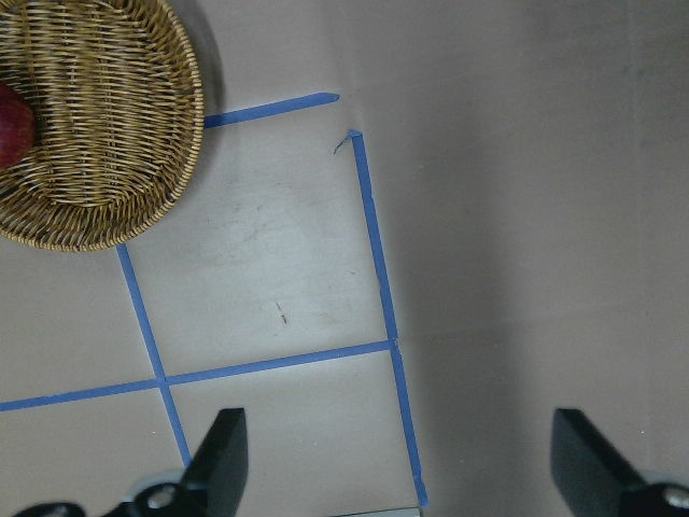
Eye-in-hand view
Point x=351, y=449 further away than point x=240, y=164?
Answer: Yes
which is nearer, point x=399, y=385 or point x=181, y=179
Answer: Point x=181, y=179
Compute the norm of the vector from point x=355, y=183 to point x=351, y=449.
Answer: ~27.0 cm
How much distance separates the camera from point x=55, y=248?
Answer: ~42.5 cm
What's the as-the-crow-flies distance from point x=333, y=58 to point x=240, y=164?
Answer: ~12.1 cm
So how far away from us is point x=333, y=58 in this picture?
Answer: ~42.1 cm
